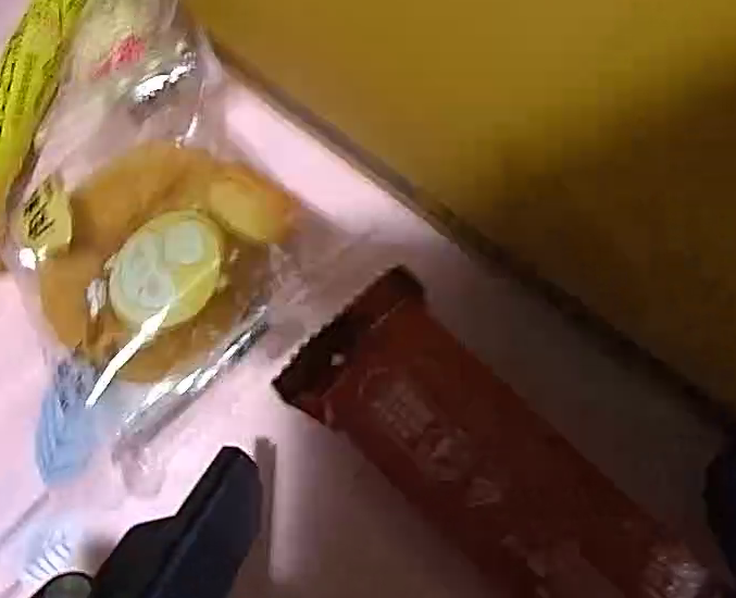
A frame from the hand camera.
quick q: the point at (554, 418) under 300 millimeters from the cam? Yes or no?
yes

Between the point at (117, 92) and the point at (466, 414), which is at greater depth?
point at (117, 92)

how far away is the point at (73, 443) from the camera in this shot
(Unit: millimetres) Digits only.
159

